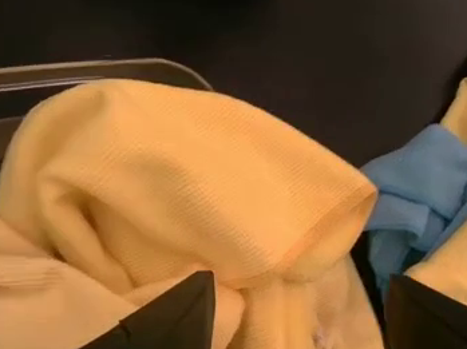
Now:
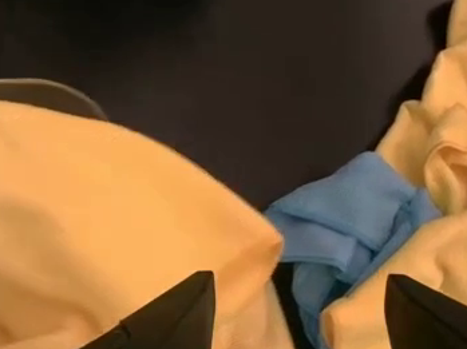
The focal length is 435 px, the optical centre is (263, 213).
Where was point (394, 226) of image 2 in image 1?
[465, 195]
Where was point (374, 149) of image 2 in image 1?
[439, 121]
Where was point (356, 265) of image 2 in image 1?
[430, 232]
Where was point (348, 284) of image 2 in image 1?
[423, 251]
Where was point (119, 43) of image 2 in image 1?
[195, 39]
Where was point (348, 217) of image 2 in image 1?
[420, 186]
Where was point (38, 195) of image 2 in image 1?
[168, 153]
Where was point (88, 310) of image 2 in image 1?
[209, 257]
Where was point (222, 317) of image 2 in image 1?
[322, 265]
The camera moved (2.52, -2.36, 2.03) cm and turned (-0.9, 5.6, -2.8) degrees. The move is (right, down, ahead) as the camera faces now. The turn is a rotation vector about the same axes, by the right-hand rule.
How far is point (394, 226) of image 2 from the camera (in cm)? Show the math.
Same point in image 1: (465, 195)
Lens distortion: small
Corrected for the turn = (465, 195) rotated by (0.9, -5.6, 2.8) degrees = (416, 197)
Parallax in y = 197 − 226 = -29 px
Pixels from centre = 197 − 213 = -16 px
Depth = (focal length × move down − pixels from centre × move ahead) ÷ parallax = (435 × (-2.36) − (-16) × 2.03) ÷ (-29) = (-1026.6 − (-32.48)) ÷ (-29) = -994.12 ÷ (-29) = 34.3 cm
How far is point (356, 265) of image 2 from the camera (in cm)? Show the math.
Same point in image 1: (430, 232)
Lens distortion: small
Corrected for the turn = (430, 232) rotated by (0.9, -5.6, 2.8) degrees = (382, 232)
Parallax in y = 232 − 265 = -33 px
Pixels from centre = 232 − 213 = 19 px
Depth = (focal length × move down − pixels from centre × move ahead) ÷ parallax = (435 × (-2.36) − 19 × 2.03) ÷ (-33) = (-1026.6 − 38.57) ÷ (-33) = -1065.17 ÷ (-33) = 32.3 cm
